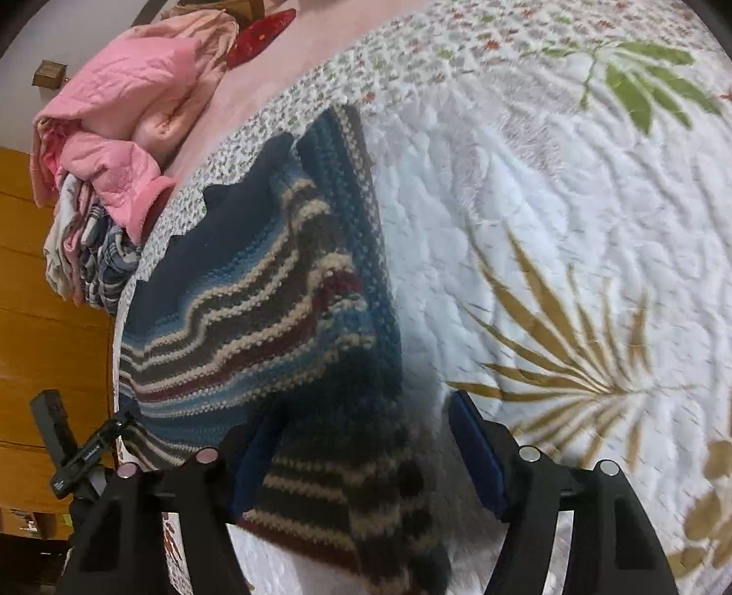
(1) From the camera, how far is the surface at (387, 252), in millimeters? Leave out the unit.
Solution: 142
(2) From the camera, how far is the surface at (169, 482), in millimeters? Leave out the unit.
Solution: 59
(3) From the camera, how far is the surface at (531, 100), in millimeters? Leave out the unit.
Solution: 109
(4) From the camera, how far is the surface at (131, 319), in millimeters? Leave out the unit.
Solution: 347
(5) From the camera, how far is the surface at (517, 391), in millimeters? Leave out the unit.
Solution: 94
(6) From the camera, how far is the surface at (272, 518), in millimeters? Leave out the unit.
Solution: 133
